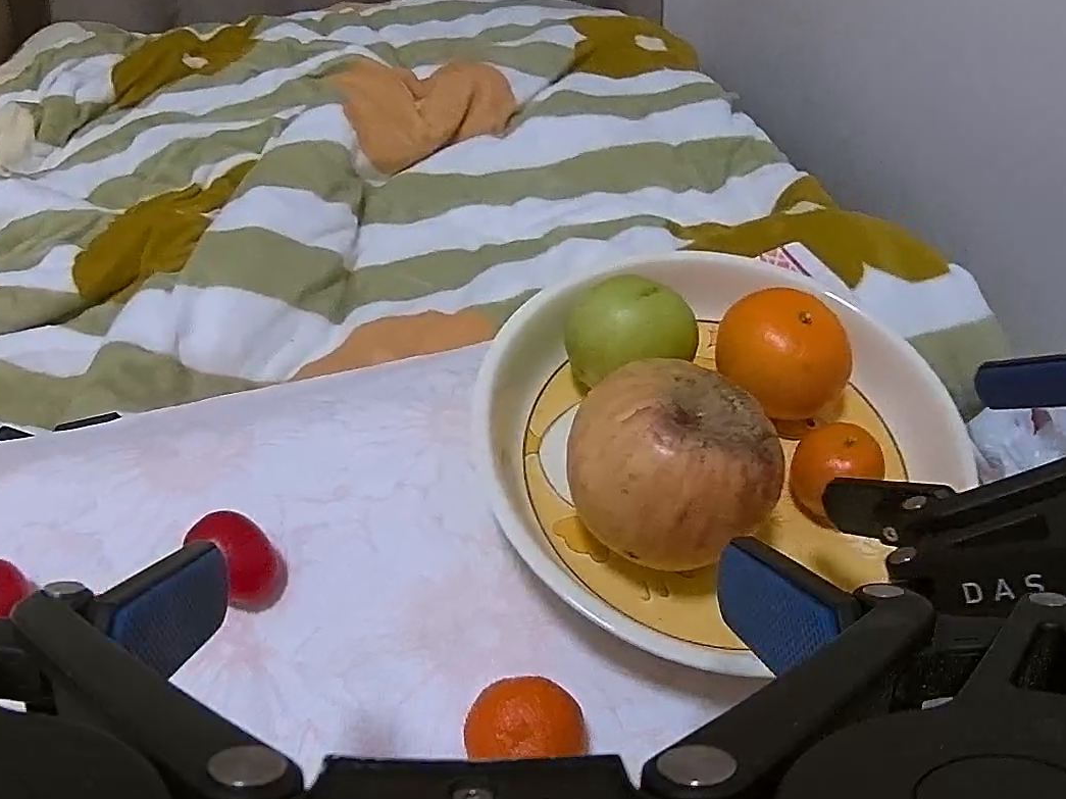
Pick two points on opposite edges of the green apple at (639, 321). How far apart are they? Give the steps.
Physical size ≈ 5.1 cm
Edges: (565, 342), (689, 308)
Size in the image = √((689 − 565)² + (342 − 308)²) = 129 px
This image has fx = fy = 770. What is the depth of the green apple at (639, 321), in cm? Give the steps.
Depth = focal length × physical size ÷ size in the image = 770 × 5.1 ÷ 129 = 30.4 cm
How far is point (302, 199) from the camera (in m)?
0.681
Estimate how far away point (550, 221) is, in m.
0.721
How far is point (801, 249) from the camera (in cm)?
41.1
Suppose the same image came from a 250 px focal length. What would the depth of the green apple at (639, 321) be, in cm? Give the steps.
Depth = focal length × physical size ÷ size in the image = 250 × 5.1 ÷ 129 = 9.9 cm
